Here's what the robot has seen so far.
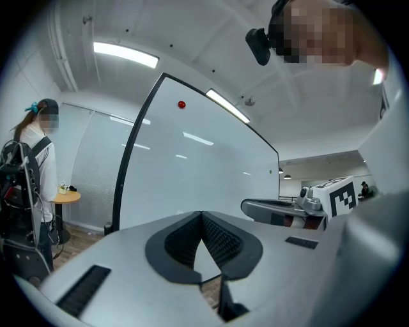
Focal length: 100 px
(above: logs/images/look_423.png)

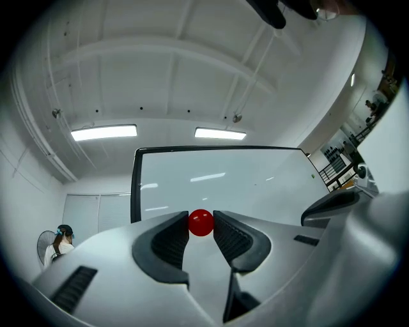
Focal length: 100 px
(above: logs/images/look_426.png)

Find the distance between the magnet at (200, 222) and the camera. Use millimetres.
91 mm
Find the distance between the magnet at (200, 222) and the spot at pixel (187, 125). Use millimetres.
2379 mm
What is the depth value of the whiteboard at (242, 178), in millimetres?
269 mm
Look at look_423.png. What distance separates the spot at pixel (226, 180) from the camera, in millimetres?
410 mm
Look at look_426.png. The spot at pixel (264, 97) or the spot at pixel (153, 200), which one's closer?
the spot at pixel (153, 200)
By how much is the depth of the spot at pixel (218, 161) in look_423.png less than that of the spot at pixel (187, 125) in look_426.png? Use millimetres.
1827 mm
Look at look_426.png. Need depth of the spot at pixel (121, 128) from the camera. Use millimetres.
1075 mm
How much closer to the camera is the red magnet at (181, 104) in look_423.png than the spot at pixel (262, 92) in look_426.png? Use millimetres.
1758 mm
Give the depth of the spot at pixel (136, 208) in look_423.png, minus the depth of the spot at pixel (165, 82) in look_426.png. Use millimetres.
-1231 mm
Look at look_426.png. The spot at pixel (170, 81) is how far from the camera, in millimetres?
1469 mm
